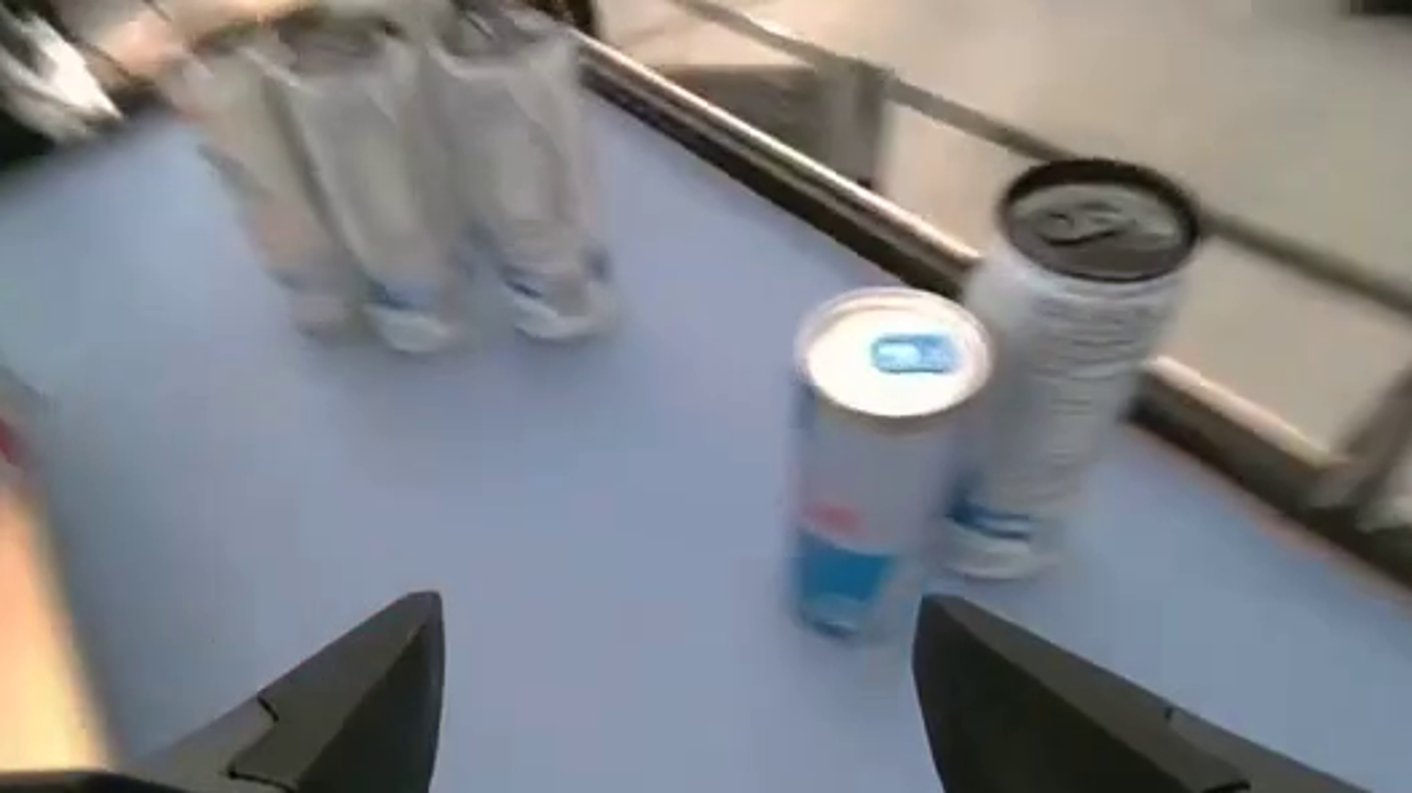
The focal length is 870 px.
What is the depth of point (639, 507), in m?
0.39
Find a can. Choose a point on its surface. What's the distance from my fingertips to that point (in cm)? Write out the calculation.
Where the fingertips would meet: at (697, 630), depth: about 10.9 cm
Can: at (896, 349), depth: about 24.9 cm
Ahead = object depth - fingertip depth = 24.9 - 10.9 = 14.0 cm
Right of the fingertips: about 7.1 cm
Down from the fingertips: about -5.7 cm
Straight-line distance = sqrt(ahead^2 + right^2 + down^2) = sqrt(14.0^2 + 7.1^2 + (-5.7)^2) = 16.7 cm
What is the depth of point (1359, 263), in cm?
154.2
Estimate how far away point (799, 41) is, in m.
2.29
